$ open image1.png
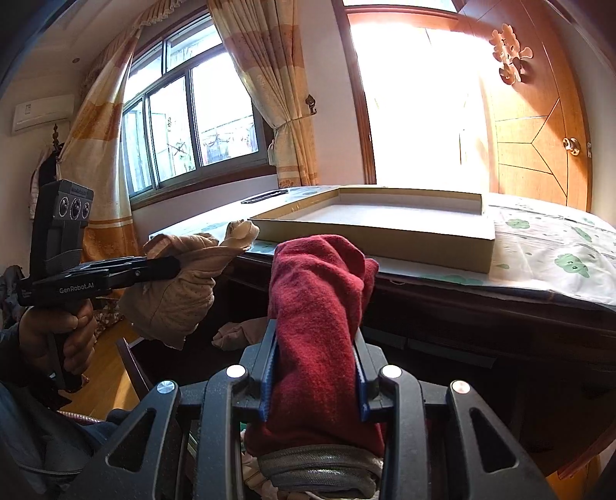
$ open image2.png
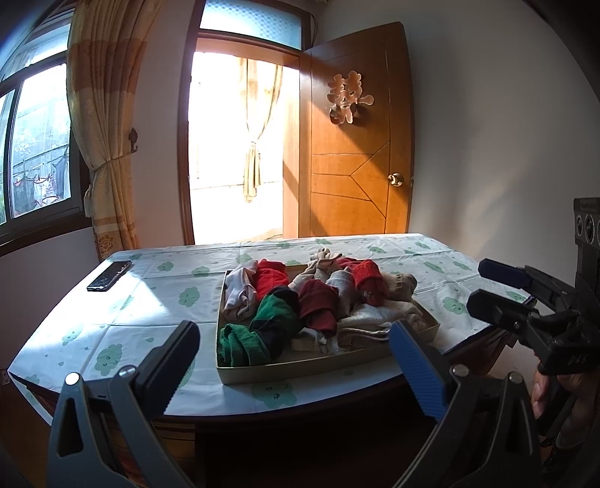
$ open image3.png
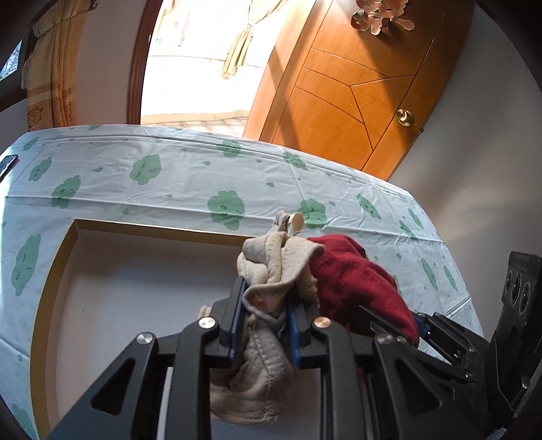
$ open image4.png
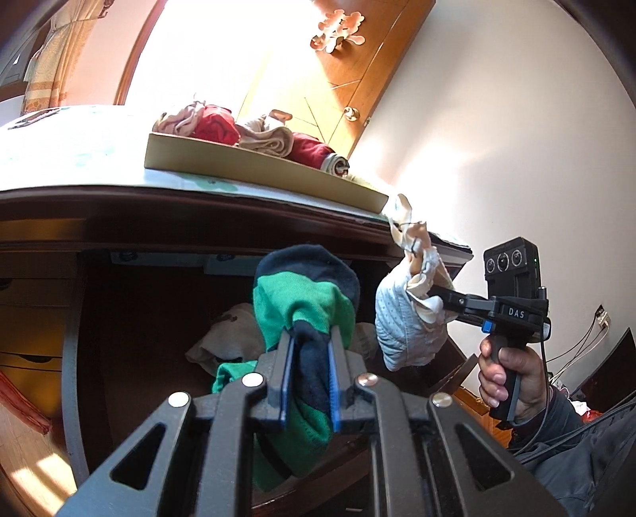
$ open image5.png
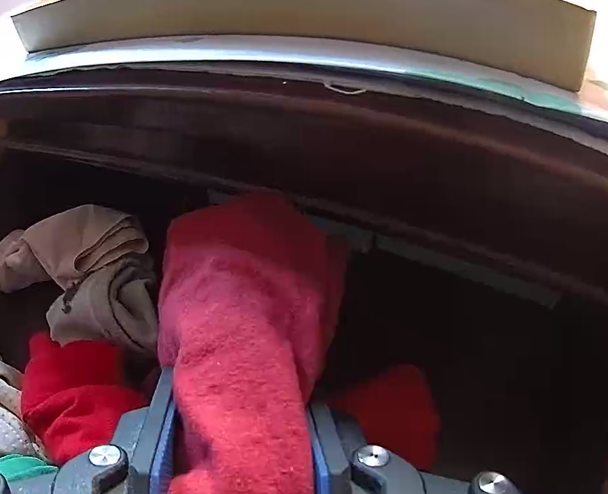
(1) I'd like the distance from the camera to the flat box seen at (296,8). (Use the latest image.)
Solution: 11.8 centimeters
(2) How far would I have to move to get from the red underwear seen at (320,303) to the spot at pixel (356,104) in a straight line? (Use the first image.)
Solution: 132.7 centimeters
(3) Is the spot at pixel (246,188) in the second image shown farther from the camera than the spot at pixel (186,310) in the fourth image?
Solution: Yes
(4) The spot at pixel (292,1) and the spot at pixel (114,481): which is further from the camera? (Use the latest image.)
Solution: The spot at pixel (292,1)
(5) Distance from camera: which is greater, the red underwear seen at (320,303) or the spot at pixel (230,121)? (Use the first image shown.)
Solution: The spot at pixel (230,121)
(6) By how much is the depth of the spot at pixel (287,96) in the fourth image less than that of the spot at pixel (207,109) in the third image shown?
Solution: 118.1 centimeters
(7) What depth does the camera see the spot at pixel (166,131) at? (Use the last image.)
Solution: 12.2 centimeters
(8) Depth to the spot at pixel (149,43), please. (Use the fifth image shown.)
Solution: 13.0 centimeters
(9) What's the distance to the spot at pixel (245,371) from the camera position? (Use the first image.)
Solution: 7.3 centimeters
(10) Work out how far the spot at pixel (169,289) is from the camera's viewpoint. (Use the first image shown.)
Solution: 17.8 centimeters
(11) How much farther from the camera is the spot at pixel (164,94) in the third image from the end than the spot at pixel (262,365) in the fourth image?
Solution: 164.8 centimeters
